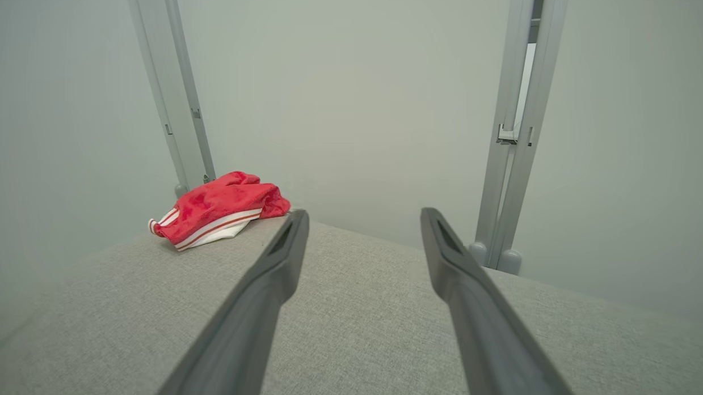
**Question:** How much distance separates the camera from pixel <378, 204>?
**Answer:** 730 millimeters

**Question:** How far from the camera would you say pixel <655, 258> is?
**Answer:** 458 millimeters

**Question:** Pixel <83, 302> — depth?
**Answer:** 310 millimeters

**Question:** Estimate the camera's range to pixel <430, 46>.
**Answer:** 538 millimeters

**Question:** ok so pixel <154, 296> and pixel <88, 114>, which one is further away from the camera in this shot
**Answer:** pixel <88, 114>

**Question:** From the viewpoint of this shot, is pixel <255, 362> under 90 millimeters away? True or false?
**Answer:** true

